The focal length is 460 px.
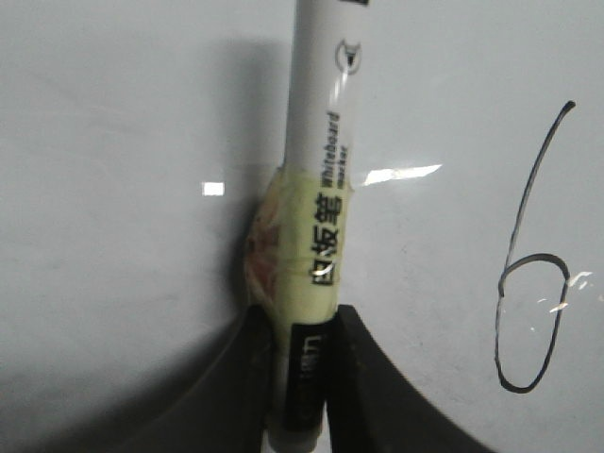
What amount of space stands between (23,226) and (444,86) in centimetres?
12.2

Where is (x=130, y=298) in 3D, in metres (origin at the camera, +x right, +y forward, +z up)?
(-0.044, 0.119, -0.023)

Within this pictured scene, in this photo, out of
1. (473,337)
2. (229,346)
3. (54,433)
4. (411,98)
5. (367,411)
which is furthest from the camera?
(473,337)

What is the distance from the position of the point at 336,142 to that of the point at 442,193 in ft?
0.224

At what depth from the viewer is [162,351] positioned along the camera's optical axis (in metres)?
0.124

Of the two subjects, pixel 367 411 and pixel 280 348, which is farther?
pixel 280 348

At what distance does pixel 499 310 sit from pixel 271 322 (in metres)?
0.105

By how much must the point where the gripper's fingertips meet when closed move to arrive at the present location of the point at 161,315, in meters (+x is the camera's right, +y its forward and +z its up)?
(-0.036, 0.006, 0.005)

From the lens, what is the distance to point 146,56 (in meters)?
0.111

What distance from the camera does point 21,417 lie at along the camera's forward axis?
113mm

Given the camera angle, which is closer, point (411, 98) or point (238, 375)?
point (238, 375)

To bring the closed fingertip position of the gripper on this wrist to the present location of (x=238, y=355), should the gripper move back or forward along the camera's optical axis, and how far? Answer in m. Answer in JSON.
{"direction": "back", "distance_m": 0.029}

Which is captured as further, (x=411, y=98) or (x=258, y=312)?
(x=411, y=98)

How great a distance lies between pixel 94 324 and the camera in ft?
0.382

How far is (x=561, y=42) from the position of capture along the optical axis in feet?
0.526

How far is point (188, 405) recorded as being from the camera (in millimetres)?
72

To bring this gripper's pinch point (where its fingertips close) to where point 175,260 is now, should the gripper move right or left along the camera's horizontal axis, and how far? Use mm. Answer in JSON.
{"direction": "left", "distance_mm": 33}

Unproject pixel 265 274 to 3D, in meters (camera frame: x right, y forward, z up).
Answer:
(-0.008, 0.107, -0.015)

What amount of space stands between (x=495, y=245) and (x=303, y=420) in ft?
0.318

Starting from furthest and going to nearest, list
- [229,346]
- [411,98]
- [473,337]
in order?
1. [473,337]
2. [411,98]
3. [229,346]

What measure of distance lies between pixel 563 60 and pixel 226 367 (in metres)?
0.153

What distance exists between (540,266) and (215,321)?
0.121m

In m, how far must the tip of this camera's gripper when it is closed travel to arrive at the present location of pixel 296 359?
0.014

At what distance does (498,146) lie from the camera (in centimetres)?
15.8

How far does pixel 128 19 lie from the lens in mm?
108

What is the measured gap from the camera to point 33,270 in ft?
0.358

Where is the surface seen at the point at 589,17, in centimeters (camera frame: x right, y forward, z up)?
(10.0, 16.3, 6.6)
